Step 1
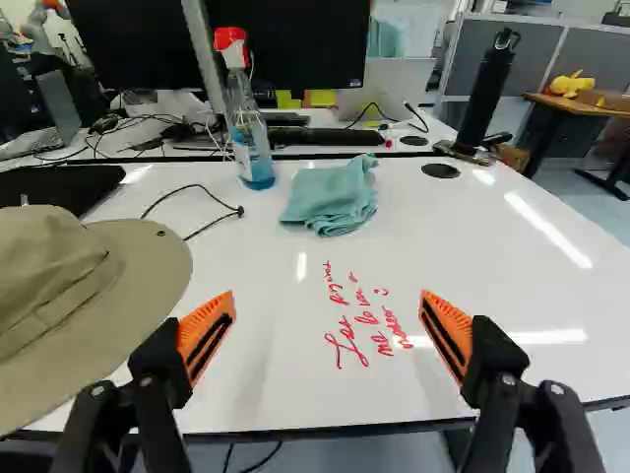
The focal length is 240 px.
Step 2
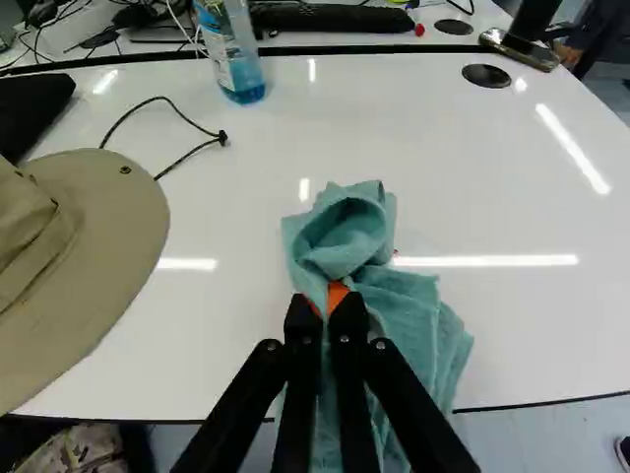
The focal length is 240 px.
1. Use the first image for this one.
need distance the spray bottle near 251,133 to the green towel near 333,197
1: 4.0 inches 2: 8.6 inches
2
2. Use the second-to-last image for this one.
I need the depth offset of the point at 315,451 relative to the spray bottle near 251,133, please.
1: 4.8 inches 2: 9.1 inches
2
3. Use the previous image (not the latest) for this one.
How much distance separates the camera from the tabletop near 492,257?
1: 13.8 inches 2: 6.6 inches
1
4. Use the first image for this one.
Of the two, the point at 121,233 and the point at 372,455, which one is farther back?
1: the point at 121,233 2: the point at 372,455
2
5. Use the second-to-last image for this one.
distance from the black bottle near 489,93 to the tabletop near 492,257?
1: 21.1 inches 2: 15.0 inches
1
